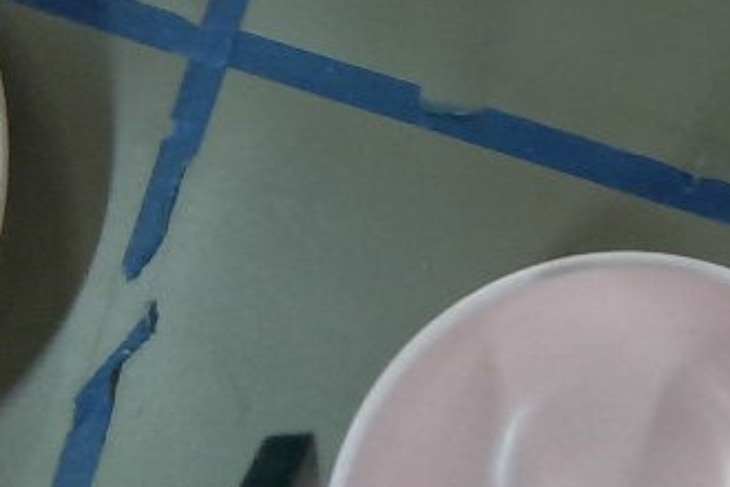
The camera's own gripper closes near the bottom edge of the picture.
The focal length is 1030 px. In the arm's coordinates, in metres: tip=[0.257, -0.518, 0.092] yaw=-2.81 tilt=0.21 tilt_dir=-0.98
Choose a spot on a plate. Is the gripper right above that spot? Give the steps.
Plate: pixel (620, 437)
Going straight down, the gripper lands at: (588, 372)
Gap right in the picture ≈ 0.007 m
Gap up in the picture ≈ -0.016 m
Picture right, in the arm's axes = (cos(yaw), sin(yaw)) = (cos(-2.81), sin(-2.81)) = (-0.946, -0.326)
Picture up, in the arm's axes = (-sin(yaw), cos(yaw)) = (0.326, -0.946)
Move = gap right · picture right + gap up · picture up = 0.007 · (-0.946, -0.326) + (-0.016) · (0.326, -0.946) = (-0.012, 0.013) m
Goal = tip + move = (0.257, -0.518) + (-0.012, 0.013) = (0.245, -0.505) m
Distance to move = √((-0.012)² + 0.013²) = 0.018 m
Lined up (within 0.02 m)? 0.018 < 0.02, so yes
